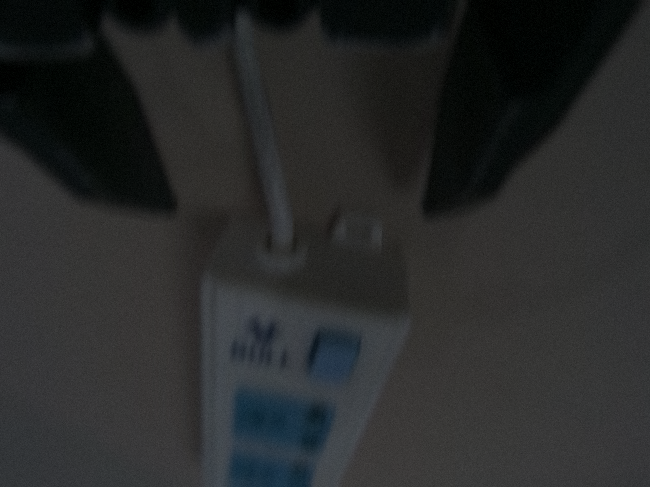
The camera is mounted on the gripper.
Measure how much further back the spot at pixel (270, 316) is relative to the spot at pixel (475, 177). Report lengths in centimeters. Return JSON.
{"estimate_cm": 4}
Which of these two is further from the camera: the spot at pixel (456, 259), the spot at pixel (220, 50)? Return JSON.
{"estimate": "spot at pixel (456, 259)"}
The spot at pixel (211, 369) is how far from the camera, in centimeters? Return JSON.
{"estimate_cm": 13}
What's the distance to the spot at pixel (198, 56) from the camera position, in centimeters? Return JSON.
{"estimate_cm": 9}
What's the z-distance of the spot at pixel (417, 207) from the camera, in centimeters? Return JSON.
{"estimate_cm": 12}
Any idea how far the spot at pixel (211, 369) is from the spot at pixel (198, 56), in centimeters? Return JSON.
{"estimate_cm": 9}
